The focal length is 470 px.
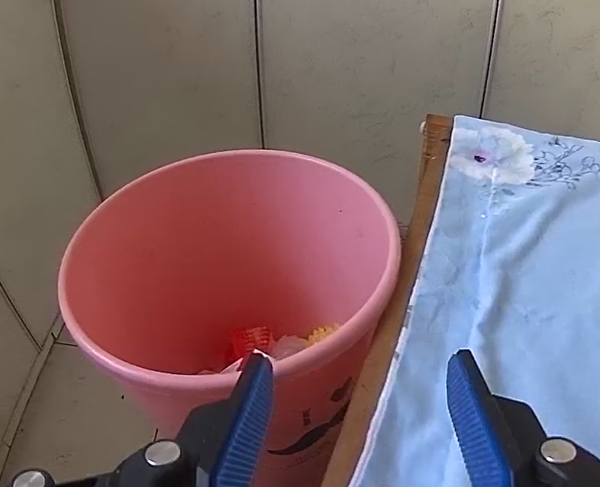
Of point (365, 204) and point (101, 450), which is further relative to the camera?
point (101, 450)

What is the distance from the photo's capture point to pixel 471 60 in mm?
719

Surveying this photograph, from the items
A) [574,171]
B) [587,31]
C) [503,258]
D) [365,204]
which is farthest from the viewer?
[587,31]

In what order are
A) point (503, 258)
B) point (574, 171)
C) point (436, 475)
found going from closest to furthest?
point (436, 475) → point (503, 258) → point (574, 171)

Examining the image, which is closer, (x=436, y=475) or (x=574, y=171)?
(x=436, y=475)

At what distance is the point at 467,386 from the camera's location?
0.099 metres

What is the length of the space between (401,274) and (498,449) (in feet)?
0.661

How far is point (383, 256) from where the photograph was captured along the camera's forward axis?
290 millimetres

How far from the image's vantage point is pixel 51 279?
0.795 meters

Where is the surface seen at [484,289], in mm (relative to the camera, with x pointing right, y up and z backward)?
(109, -28, -265)

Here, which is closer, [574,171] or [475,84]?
[574,171]

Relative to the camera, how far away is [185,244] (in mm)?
396

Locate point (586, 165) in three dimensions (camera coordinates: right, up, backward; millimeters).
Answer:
(255, 72, -362)

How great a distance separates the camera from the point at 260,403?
0.345 feet

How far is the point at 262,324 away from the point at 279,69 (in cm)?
49.1

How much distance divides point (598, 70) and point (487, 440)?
2.814 feet

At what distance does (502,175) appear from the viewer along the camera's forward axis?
14.31 inches

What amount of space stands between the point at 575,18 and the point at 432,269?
25.92 inches

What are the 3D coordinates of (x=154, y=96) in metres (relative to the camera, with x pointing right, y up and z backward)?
(-0.277, 0.271, -0.822)

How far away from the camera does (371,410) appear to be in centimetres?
20.7

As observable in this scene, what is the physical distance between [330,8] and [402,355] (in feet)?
2.089

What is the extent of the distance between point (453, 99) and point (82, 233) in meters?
0.672

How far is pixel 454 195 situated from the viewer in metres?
0.338
